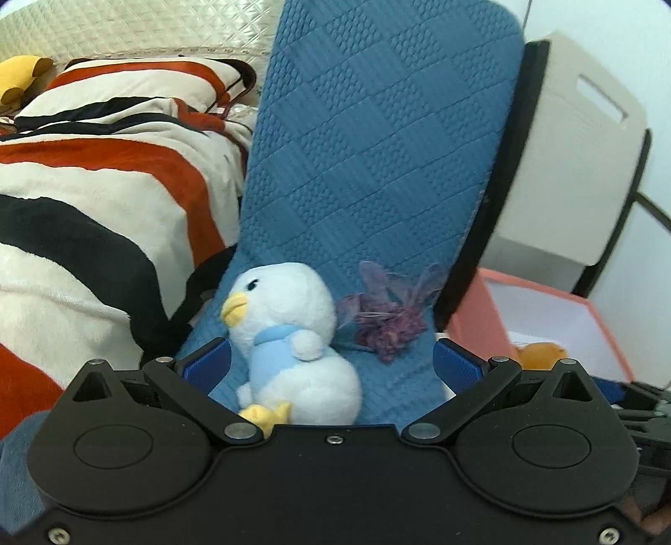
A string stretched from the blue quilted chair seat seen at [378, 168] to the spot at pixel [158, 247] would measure 13 in.
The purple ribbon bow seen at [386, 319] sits 17 in from the camera.
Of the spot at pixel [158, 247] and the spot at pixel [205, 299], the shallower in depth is the spot at pixel [158, 247].
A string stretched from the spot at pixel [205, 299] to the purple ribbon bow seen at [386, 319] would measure 11 in.
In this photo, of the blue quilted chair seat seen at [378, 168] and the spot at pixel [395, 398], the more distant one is the blue quilted chair seat seen at [378, 168].
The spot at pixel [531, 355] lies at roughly 16 in from the camera.
